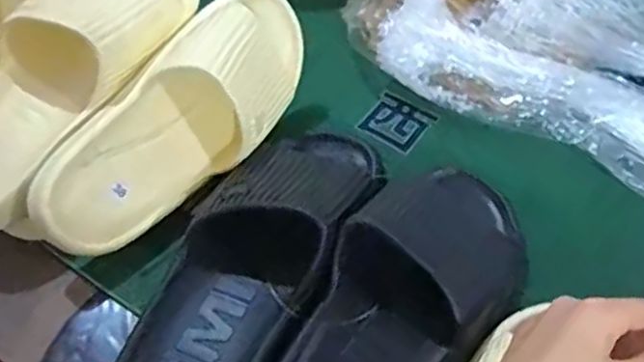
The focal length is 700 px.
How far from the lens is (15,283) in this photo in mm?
507

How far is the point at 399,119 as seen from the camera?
0.615m

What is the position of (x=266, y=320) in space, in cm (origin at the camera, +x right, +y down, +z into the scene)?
(-3.5, 9.3, 46.3)

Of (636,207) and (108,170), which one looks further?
(636,207)

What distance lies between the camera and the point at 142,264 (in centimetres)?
51.4

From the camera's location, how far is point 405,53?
0.603 m

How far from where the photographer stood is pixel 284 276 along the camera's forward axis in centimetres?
46.9

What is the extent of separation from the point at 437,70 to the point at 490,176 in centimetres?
12.6

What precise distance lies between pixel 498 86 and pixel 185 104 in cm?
26.6

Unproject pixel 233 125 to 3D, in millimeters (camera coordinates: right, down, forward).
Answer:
(-70, -44, 573)

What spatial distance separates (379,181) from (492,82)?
6.12 inches

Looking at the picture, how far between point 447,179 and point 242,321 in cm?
19.4

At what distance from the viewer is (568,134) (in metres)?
0.573

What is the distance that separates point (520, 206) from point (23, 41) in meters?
0.453

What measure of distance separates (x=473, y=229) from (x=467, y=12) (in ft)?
0.925

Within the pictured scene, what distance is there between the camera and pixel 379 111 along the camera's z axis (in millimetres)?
618

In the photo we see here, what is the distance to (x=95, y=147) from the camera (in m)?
0.490

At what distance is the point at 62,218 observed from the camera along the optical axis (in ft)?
1.543

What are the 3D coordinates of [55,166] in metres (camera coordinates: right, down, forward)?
(-0.177, -0.009, 0.482)

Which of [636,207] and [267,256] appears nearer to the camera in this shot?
[267,256]
